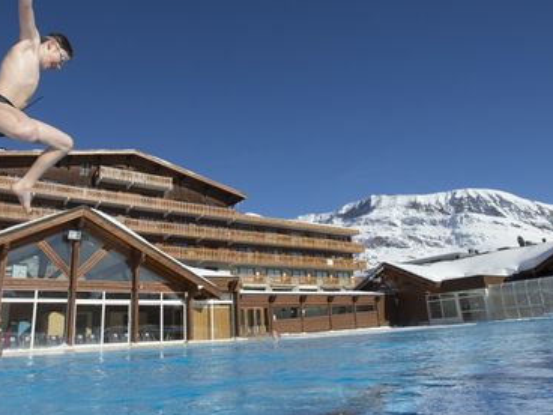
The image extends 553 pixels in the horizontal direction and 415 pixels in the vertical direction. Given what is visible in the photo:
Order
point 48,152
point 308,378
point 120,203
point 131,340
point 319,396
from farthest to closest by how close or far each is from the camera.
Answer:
point 120,203 → point 131,340 → point 308,378 → point 319,396 → point 48,152

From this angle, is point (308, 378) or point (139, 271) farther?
point (139, 271)

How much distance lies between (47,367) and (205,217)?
2593 centimetres

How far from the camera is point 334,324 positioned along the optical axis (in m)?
29.7

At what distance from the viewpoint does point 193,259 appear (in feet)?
110

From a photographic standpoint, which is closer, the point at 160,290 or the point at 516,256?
the point at 160,290

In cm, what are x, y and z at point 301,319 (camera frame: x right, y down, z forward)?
(139, 640, 2814)

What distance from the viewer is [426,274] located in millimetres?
33243

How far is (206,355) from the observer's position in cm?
1286

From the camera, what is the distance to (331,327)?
96.1 ft

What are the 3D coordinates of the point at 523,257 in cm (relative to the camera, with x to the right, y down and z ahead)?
(1680, 342, 3372)

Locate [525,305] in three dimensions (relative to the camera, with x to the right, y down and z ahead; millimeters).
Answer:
(13752, 5450, 27510)

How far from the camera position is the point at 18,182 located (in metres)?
3.75

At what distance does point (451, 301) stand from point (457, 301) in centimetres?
44

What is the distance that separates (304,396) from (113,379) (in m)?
3.94

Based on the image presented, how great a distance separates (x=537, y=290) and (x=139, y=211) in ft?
80.5

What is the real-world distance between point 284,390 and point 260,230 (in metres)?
34.5

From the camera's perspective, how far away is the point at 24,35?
132 inches

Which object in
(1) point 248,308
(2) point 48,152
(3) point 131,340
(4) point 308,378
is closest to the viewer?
(2) point 48,152

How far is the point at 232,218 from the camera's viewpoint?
1476 inches

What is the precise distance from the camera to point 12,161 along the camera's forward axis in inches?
1132

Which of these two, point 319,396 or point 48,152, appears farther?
point 319,396

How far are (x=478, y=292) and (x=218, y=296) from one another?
17545 millimetres
